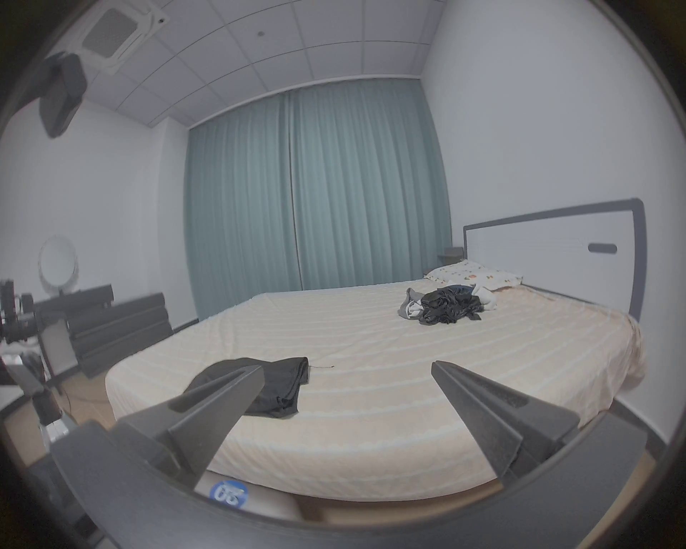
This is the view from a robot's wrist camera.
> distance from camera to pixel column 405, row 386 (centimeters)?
From where the picture was taken, pixel column 405, row 386 is about 38.0 cm away.
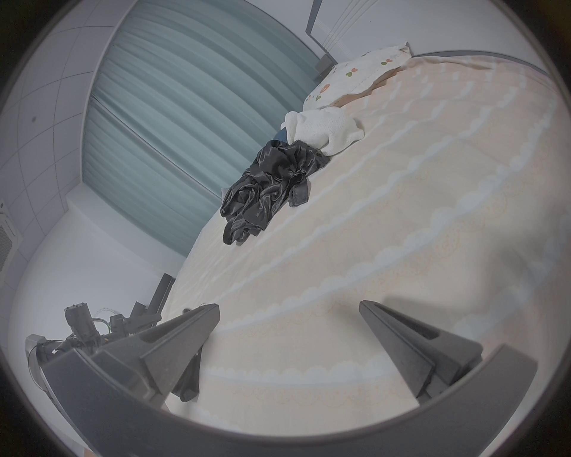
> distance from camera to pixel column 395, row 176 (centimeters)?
From where the picture was taken, pixel column 395, row 176 is about 14.7 cm away.
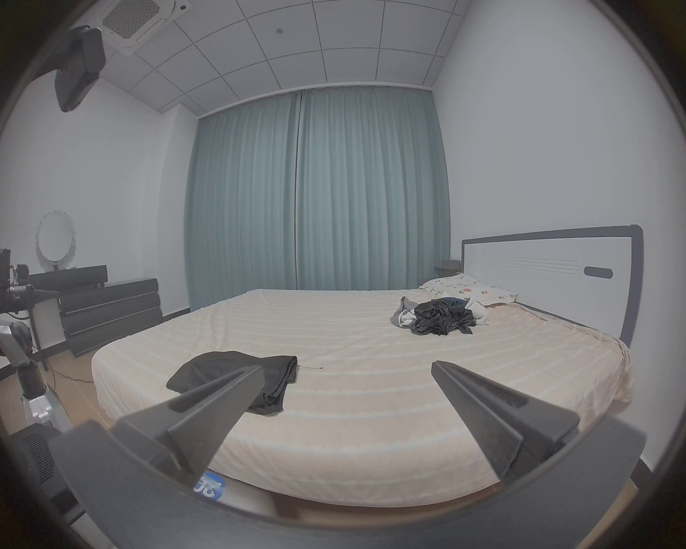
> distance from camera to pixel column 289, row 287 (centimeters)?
From where the picture was taken, pixel column 289, row 287 is about 201.0 cm away.
